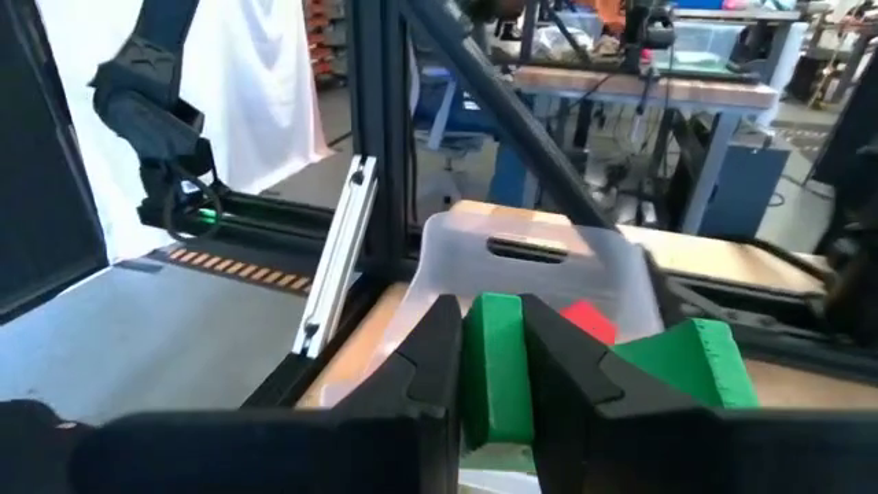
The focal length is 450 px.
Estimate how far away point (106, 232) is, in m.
1.762
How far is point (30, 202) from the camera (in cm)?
153.2
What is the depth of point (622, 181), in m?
2.420
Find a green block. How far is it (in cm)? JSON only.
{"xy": [495, 383], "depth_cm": 8.3}
